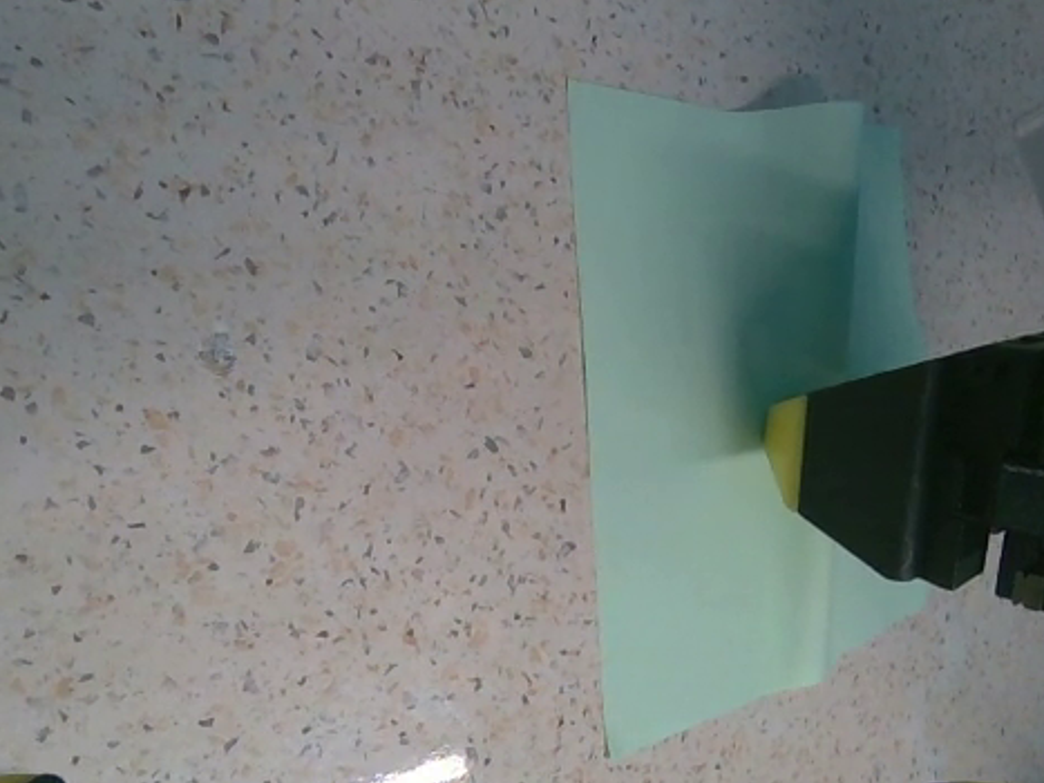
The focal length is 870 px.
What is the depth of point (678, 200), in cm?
25.7
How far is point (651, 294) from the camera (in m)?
0.253
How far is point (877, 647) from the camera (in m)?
0.340
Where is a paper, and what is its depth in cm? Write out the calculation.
Pixel: (743, 269)
Opposite edges: (738, 112), (771, 692)
Span in the image = √((771 − 738)² + (692 − 112)²) = 581 px
True span ≈ 19.1 cm
Depth = focal length × true span ÷ span in the image = 870 × 19.1 ÷ 581 = 28.6 cm
